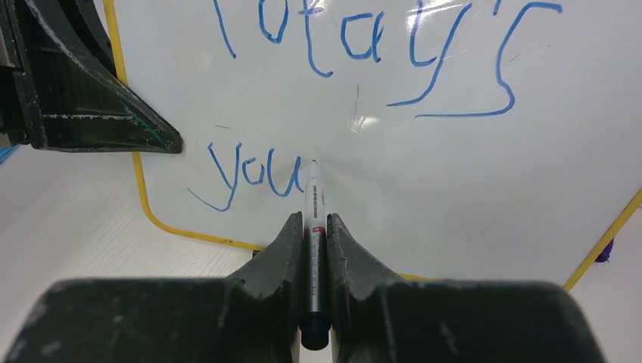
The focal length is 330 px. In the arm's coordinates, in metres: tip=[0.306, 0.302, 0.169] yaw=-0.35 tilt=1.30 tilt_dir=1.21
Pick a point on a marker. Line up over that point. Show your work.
Marker: pixel (315, 302)
Spot straight below the gripper: (315, 219)
Gap right in the image ≈ -0.002 m
Gap up in the image ≈ -0.038 m
Image right, in the arm's axes = (cos(yaw), sin(yaw)) = (cos(-0.35), sin(-0.35)) = (0.939, -0.343)
Image up, in the arm's axes = (-sin(yaw), cos(yaw)) = (0.343, 0.939)
Move = gap right × image right + gap up × image up = -0.002 × (0.939, -0.343) + (-0.038) × (0.343, 0.939) = (-0.015, -0.035) m
Target = tip + move = (0.306, 0.302) + (-0.015, -0.035) = (0.291, 0.267) m
Length of the move = √((-0.015)² + (-0.035)²) = 0.038 m
Lined up before moving (within 0.02 m)? 0.038 ≥ 0.02, so no
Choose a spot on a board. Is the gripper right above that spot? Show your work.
Board: pixel (460, 107)
Spot straight below the gripper: (315, 219)
Gap right in the image ≈ 0.082 m
Gap up in the image ≈ 0.068 m
Image right, in the arm's axes = (cos(yaw), sin(yaw)) = (cos(-0.35), sin(-0.35)) = (0.939, -0.343)
Image up, in the arm's axes = (-sin(yaw), cos(yaw)) = (0.343, 0.939)
Move = gap right × image right + gap up × image up = 0.082 × (0.939, -0.343) + 0.068 × (0.343, 0.939) = (0.100, 0.036) m
Target = tip + move = (0.306, 0.302) + (0.100, 0.036) = (0.406, 0.338) m
Length of the move = √(0.100² + 0.036²) = 0.106 m
Lined up (within 0.02 m)? 0.106 ≥ 0.02, so no
